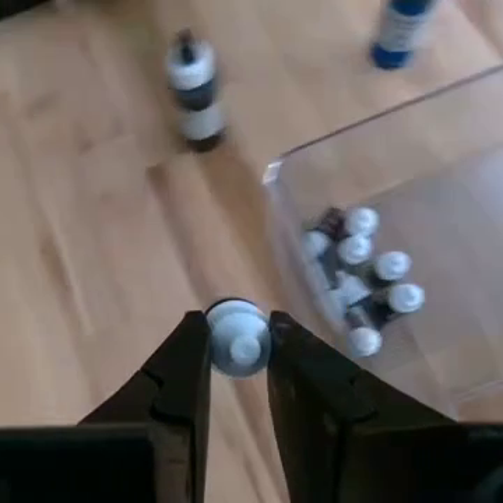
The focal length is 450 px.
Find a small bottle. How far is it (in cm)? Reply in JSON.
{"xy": [393, 57], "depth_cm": 36.7}
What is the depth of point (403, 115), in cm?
36.7
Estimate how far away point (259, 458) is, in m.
0.305
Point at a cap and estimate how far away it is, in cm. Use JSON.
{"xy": [405, 294], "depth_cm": 29.1}
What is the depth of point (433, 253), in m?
0.332
